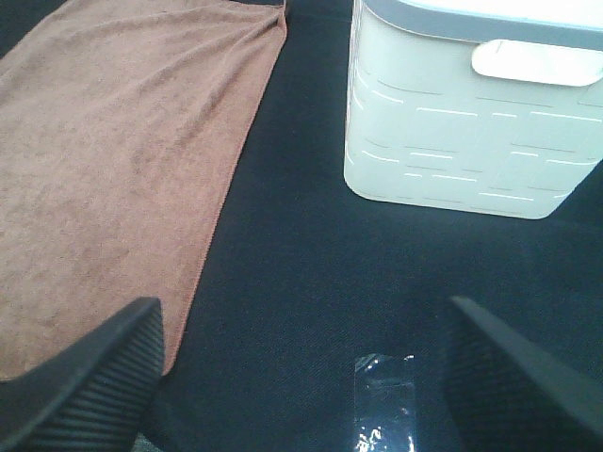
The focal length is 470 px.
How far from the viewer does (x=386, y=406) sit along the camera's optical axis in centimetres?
34.3

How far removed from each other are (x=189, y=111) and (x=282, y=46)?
0.549 ft

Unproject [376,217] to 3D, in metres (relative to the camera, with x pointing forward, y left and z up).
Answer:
(0.449, -0.071, -0.008)

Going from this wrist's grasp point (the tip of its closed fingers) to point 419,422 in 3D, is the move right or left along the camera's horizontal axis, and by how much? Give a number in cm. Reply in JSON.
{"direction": "right", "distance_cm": 8.4}

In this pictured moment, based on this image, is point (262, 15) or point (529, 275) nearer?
point (529, 275)

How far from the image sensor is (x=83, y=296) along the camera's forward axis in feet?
1.240

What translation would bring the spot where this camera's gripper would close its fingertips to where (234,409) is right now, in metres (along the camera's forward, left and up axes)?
(0.215, 0.048, -0.110)

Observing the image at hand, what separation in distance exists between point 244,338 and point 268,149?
0.209 metres

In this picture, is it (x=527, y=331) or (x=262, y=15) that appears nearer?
(x=527, y=331)

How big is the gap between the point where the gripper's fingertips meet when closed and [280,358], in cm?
25.3

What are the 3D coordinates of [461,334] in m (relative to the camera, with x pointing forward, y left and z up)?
(0.107, -0.036, -0.028)

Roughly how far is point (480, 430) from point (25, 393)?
0.086 metres

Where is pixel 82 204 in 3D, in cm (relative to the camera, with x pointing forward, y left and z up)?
(43.3, 20.0, 0.5)

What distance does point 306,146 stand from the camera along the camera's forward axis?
50.2 centimetres

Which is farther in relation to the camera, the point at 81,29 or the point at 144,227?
the point at 81,29

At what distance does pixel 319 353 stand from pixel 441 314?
10.8 centimetres

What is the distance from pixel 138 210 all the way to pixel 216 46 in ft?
0.881

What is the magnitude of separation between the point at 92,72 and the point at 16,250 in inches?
9.67

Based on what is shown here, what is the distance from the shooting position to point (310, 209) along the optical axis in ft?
1.476

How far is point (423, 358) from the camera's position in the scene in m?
0.367

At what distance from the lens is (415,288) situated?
15.94 inches

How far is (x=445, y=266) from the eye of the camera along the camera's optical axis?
0.421 metres

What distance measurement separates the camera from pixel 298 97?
55.0cm

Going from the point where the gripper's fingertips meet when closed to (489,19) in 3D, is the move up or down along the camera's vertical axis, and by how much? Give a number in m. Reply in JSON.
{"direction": "up", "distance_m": 0.152}

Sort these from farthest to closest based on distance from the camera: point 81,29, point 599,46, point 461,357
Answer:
1. point 81,29
2. point 599,46
3. point 461,357

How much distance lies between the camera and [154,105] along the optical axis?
1.718ft

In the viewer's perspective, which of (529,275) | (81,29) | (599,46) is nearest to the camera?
(599,46)
